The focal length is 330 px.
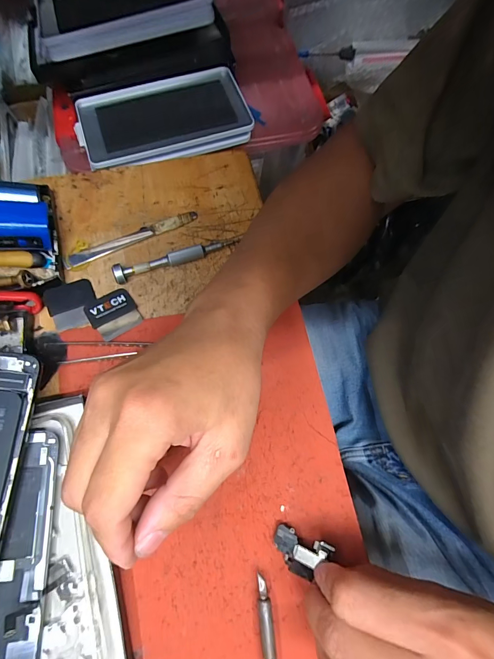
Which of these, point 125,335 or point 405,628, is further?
point 125,335

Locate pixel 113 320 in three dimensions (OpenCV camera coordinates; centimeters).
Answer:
(-11.3, -0.8, 27.0)

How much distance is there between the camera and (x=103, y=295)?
28.3 cm

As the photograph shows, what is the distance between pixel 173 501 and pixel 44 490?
0.368 ft

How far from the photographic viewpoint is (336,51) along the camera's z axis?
0.48 metres

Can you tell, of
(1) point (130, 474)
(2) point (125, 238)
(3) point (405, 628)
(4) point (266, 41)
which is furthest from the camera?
(4) point (266, 41)

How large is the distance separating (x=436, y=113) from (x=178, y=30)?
0.904ft

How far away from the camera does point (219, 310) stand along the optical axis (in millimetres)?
194

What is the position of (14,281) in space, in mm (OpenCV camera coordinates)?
(-189, -38, 255)

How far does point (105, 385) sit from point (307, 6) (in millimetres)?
538

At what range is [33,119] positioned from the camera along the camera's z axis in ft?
1.47

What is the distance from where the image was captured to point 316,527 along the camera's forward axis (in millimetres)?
230

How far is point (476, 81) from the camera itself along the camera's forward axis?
0.23 metres

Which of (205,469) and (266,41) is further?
(266,41)

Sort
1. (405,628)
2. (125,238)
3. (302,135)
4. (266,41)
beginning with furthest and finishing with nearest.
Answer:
1. (266,41)
2. (302,135)
3. (125,238)
4. (405,628)

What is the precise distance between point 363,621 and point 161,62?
0.50 m

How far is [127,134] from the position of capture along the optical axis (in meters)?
0.35

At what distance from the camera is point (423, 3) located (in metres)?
0.46

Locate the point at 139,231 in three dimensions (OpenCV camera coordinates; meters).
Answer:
(-0.102, -0.091, 0.306)

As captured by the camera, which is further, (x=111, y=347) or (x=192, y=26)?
(x=192, y=26)

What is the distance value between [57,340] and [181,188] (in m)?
0.19

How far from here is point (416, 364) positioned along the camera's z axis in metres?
0.34

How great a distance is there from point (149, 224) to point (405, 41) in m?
0.46
